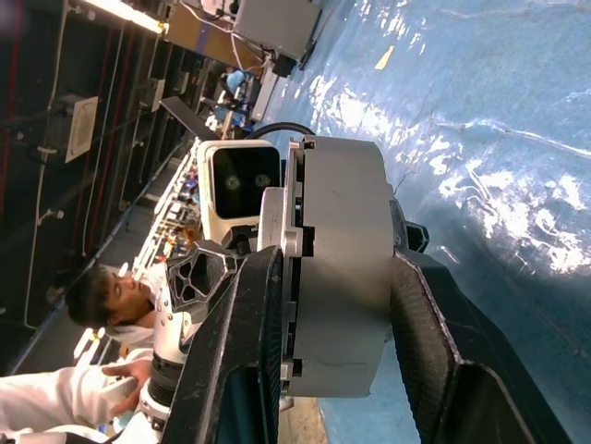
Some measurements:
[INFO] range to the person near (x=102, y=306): 38.8 inches
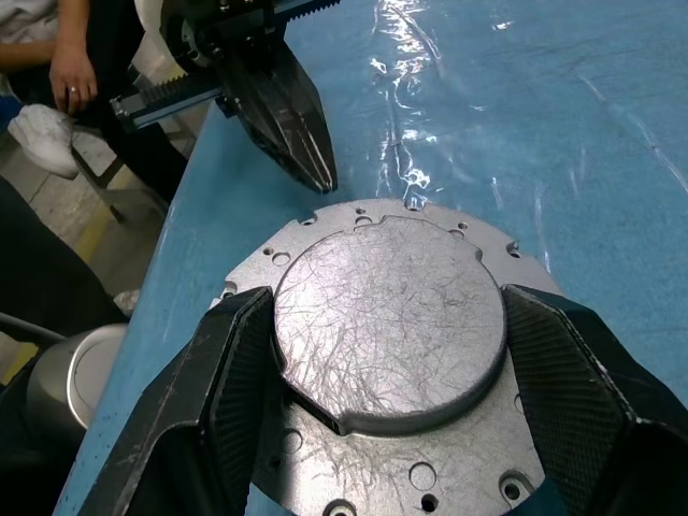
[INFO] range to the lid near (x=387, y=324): 3.7 inches
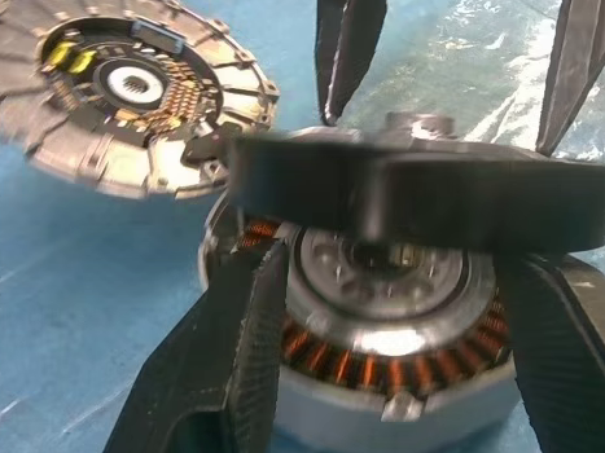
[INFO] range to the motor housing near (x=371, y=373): 4.4 inches
